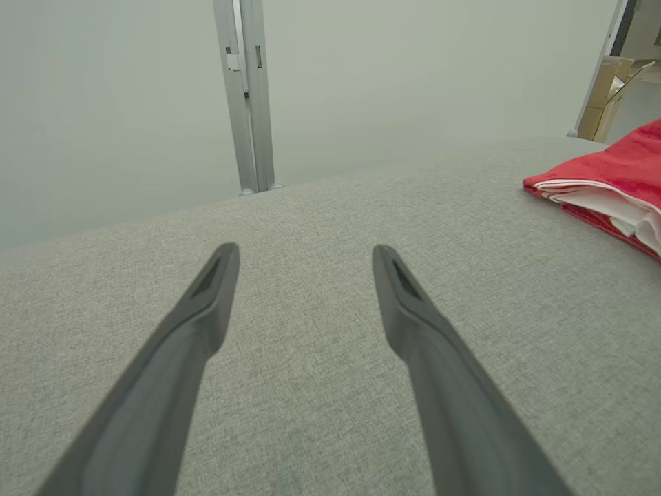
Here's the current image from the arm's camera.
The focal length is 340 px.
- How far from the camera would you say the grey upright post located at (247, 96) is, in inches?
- It's roughly 23.7 inches from the lens.
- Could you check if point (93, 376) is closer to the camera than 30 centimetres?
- Yes
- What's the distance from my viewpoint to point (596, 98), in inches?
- The camera is 44.0 inches from point (596, 98).
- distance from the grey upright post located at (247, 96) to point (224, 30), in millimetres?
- Somewhere around 112 millimetres.
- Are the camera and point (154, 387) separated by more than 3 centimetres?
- Yes
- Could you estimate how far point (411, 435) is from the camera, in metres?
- Estimated at 0.164 metres.
